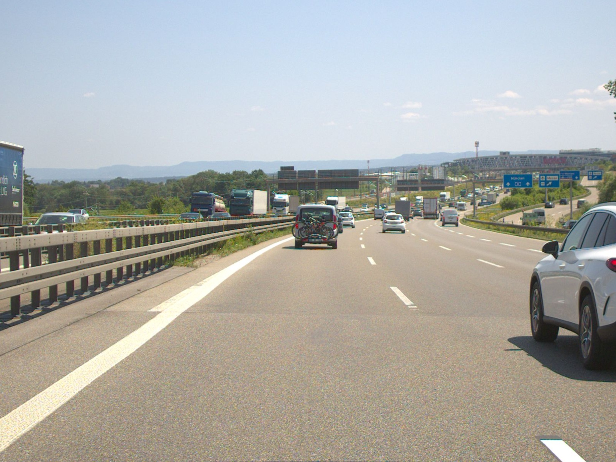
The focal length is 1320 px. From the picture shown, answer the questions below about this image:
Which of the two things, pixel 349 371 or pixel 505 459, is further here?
pixel 349 371

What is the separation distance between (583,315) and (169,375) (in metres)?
4.44

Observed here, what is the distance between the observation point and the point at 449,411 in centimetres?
1013

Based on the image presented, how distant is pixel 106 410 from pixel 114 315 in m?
8.63

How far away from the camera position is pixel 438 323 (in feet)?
59.1

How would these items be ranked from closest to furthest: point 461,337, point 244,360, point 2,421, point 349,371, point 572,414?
point 2,421 < point 572,414 < point 349,371 < point 244,360 < point 461,337

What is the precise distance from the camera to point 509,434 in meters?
9.08

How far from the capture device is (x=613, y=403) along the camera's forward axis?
421 inches

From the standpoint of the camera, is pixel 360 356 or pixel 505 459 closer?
pixel 505 459

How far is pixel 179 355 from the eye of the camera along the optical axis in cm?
1383

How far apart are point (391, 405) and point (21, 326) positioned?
7822 millimetres

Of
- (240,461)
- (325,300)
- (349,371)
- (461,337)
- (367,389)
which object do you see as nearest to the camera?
(240,461)

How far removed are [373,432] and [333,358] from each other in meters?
4.48

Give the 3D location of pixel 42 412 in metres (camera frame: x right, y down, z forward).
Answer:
(-1.98, 1.35, 9.86)

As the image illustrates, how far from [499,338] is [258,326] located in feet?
10.6

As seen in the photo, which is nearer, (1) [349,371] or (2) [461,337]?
(1) [349,371]

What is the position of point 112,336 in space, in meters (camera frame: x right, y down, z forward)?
(-2.34, 1.25, 15.78)

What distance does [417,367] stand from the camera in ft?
42.5

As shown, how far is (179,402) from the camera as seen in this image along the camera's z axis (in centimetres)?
1040

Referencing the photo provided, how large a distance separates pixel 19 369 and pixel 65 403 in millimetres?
2347

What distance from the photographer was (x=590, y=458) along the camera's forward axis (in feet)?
27.0

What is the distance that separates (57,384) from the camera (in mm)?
11430

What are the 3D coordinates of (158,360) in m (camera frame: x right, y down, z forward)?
(-1.52, 1.31, 13.43)
